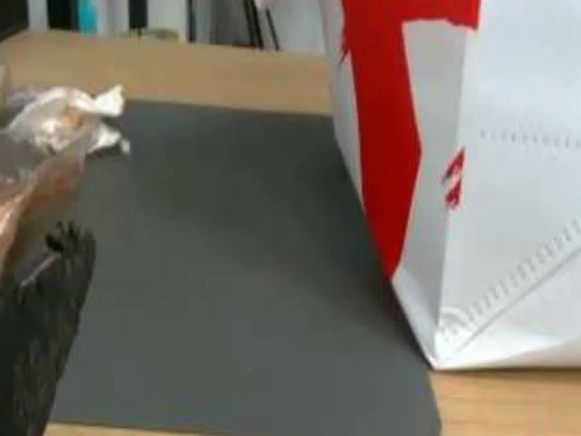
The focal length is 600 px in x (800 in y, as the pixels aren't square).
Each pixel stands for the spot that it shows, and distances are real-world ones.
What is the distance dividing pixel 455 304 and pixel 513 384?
44mm

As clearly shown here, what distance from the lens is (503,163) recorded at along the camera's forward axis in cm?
28.1

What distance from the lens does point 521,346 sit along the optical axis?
30.1 cm

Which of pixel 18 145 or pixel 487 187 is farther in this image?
pixel 18 145

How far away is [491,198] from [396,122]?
0.183 ft

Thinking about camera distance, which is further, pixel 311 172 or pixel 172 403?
pixel 311 172

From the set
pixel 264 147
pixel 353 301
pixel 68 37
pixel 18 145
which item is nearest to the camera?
pixel 353 301

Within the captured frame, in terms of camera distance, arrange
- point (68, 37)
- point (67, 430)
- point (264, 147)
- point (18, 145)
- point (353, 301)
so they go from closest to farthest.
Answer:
point (67, 430)
point (353, 301)
point (18, 145)
point (264, 147)
point (68, 37)

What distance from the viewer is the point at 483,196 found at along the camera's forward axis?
0.938ft

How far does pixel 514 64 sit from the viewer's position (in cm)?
27.1

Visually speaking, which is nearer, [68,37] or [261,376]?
[261,376]

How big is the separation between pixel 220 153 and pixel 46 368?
41.8 centimetres

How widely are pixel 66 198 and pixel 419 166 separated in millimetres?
257

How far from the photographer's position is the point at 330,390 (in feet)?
0.965

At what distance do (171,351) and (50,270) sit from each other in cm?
20.3

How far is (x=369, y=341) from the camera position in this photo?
0.326 metres

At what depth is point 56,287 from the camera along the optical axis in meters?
0.117

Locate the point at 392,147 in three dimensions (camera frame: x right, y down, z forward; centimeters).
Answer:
(5.3, -2.8, 31.2)

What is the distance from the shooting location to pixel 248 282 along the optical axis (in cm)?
37.1

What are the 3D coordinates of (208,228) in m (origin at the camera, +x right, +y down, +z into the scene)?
(-0.058, 0.006, 0.421)

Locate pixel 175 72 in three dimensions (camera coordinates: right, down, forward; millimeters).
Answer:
(-134, -126, 696)

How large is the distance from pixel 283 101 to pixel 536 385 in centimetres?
40.4

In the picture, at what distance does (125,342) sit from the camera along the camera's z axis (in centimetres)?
31.3
